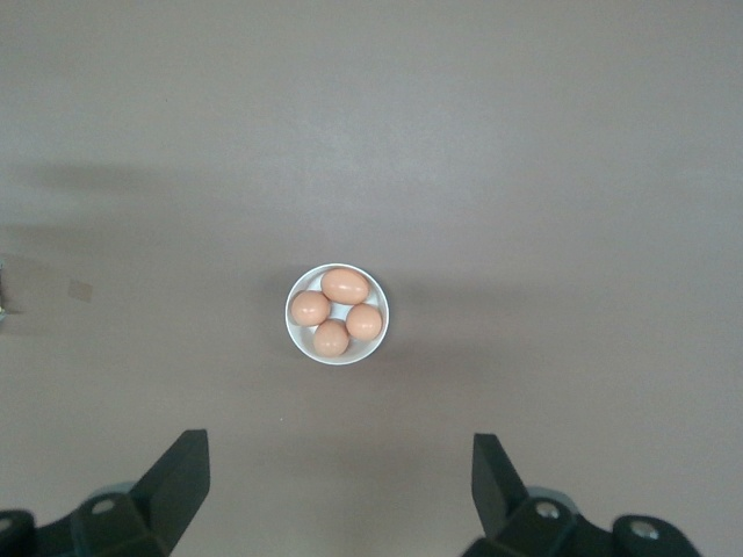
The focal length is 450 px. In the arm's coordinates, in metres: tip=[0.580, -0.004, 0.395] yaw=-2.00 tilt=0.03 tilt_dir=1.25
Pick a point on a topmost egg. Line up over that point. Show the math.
Topmost egg: at (344, 284)
Where the gripper would land: (370, 292)
Offset right in the image ≈ -0.029 m
Offset up in the image ≈ 0.013 m
Image right, in the arm's axes = (cos(yaw), sin(yaw)) = (cos(-2.00), sin(-2.00)) = (-0.416, -0.909)
Image up, in the arm's axes = (-sin(yaw), cos(yaw)) = (0.909, -0.416)
Move = offset right × image right + offset up × image up = -0.029 × (-0.416, -0.909) + 0.013 × (0.909, -0.416) = (0.024, 0.021) m
New position = tip + move = (0.580, -0.004) + (0.024, 0.021) = (0.604, 0.017) m
Length of the move = √(0.024² + 0.021²) = 0.032 m
Lined up before moving (within 0.02 m)? 0.032 ≥ 0.02, so no
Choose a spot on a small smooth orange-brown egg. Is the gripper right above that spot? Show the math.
Small smooth orange-brown egg: at (365, 318)
Where the gripper would land: (370, 292)
Offset right in the image ≈ -0.006 m
Offset up in the image ≈ -0.026 m
Image right, in the arm's axes = (cos(yaw), sin(yaw)) = (cos(-2.00), sin(-2.00)) = (-0.416, -0.909)
Image up, in the arm's axes = (-sin(yaw), cos(yaw)) = (0.909, -0.416)
Move = offset right × image right + offset up × image up = -0.006 × (-0.416, -0.909) + (-0.026) × (0.909, -0.416) = (-0.021, 0.016) m
New position = tip + move = (0.580, -0.004) + (-0.021, 0.016) = (0.559, 0.012) m
Length of the move = √((-0.021)² + 0.016²) = 0.026 m
Lined up (within 0.02 m)? 0.026 ≥ 0.02, so no
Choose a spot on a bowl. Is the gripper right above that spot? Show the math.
Bowl: at (303, 335)
Where the gripper would land: (370, 292)
Offset right in the image ≈ -0.080 m
Offset up in the image ≈ -0.049 m
Image right, in the arm's axes = (cos(yaw), sin(yaw)) = (cos(-2.00), sin(-2.00)) = (-0.416, -0.909)
Image up, in the arm's axes = (-sin(yaw), cos(yaw)) = (0.909, -0.416)
Move = offset right × image right + offset up × image up = -0.080 × (-0.416, -0.909) + (-0.049) × (0.909, -0.416) = (-0.011, 0.093) m
New position = tip + move = (0.580, -0.004) + (-0.011, 0.093) = (0.569, 0.089) m
Length of the move = √((-0.011)² + 0.093²) = 0.094 m
Lined up (within 0.02 m)? 0.094 ≥ 0.02, so no
